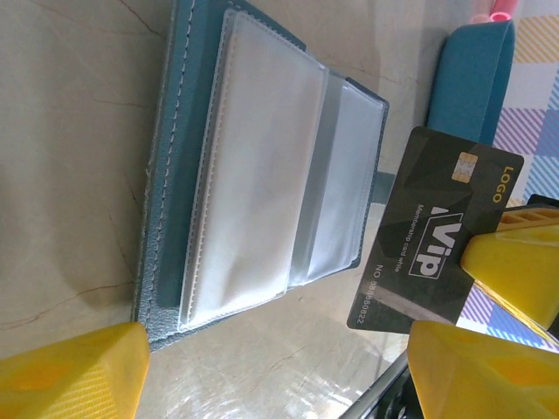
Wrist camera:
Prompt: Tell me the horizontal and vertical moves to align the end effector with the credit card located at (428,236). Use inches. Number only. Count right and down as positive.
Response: +2.4, -0.1

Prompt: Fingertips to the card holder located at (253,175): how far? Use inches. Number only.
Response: 2.1

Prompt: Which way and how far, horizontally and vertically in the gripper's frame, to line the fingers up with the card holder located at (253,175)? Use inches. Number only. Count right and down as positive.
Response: -0.3, -1.3

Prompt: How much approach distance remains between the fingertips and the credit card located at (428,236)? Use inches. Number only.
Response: 2.0

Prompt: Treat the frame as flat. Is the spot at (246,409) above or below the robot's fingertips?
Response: below

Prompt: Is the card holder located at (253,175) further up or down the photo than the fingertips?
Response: up

